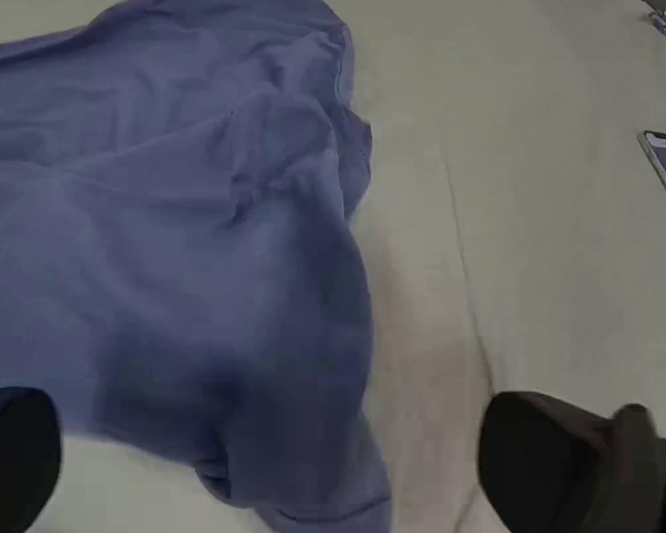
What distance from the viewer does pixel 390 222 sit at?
7.55 inches

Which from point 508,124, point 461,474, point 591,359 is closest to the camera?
point 461,474

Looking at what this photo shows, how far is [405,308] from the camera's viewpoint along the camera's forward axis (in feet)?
0.566

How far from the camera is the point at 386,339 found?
16.6 centimetres

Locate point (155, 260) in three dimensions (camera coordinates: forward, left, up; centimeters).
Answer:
(18.6, 9.5, 0.1)

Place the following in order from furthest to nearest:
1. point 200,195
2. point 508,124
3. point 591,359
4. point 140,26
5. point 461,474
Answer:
point 140,26
point 508,124
point 200,195
point 591,359
point 461,474

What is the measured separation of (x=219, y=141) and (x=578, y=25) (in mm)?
441

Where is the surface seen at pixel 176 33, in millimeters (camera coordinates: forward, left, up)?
(284, 145, 219)

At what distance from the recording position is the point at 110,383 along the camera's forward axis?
16.1 cm

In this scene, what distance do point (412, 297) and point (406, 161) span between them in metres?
0.083

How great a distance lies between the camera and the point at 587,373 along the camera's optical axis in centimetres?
15.8

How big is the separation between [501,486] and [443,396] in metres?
0.059

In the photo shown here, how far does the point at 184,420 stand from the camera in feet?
0.520

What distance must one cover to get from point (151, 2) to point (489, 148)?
1.176 ft

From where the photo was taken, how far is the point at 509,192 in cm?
20.6

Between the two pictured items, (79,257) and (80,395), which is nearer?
(80,395)

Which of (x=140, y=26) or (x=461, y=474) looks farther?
(x=140, y=26)

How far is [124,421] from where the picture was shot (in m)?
0.155

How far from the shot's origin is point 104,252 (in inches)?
7.20

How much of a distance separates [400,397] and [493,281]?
74 millimetres

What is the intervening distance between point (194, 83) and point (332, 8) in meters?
0.156

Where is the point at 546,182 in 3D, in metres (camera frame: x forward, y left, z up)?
(0.211, -0.137, 0.047)

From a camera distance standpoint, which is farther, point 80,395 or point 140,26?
point 140,26
